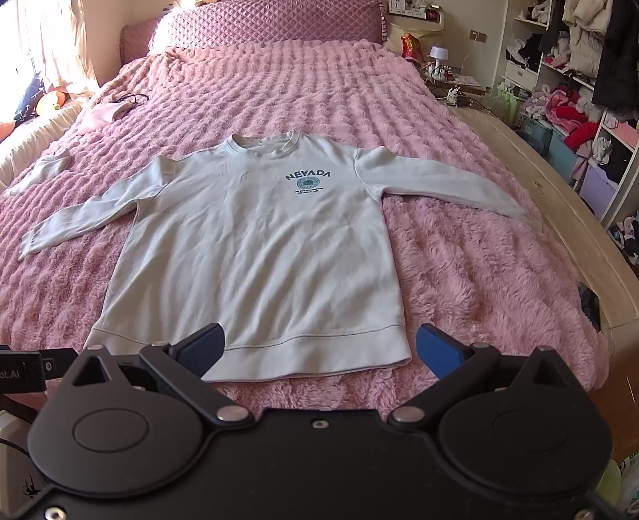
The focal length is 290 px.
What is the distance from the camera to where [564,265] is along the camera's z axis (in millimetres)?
443

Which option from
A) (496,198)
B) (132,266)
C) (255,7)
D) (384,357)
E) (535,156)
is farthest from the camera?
(255,7)

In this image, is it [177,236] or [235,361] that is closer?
[235,361]

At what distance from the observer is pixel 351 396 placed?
0.299m

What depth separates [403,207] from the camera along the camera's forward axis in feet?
1.671

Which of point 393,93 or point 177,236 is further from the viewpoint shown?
point 393,93

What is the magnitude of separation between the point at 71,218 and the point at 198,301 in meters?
0.451

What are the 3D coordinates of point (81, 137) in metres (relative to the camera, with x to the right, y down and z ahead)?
(-1.048, -0.517, 0.898)

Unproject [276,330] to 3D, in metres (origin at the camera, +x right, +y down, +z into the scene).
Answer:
(-0.056, 0.090, 0.355)

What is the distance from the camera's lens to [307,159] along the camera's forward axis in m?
0.632

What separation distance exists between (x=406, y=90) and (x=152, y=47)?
5.806ft

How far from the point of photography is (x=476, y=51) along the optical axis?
1810mm

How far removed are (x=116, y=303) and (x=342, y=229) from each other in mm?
361

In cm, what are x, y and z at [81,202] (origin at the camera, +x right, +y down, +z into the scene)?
(-58.9, -13.4, 54.4)

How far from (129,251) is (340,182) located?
1.351ft

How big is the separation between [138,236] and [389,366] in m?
0.453

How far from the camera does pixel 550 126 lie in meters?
1.495

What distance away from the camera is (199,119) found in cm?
87.0

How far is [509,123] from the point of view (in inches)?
76.18

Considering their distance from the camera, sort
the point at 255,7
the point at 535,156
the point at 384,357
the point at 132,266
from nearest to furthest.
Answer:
the point at 384,357
the point at 132,266
the point at 535,156
the point at 255,7

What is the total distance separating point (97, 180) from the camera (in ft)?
1.973

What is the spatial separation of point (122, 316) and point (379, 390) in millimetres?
347

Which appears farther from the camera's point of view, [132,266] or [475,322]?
[132,266]
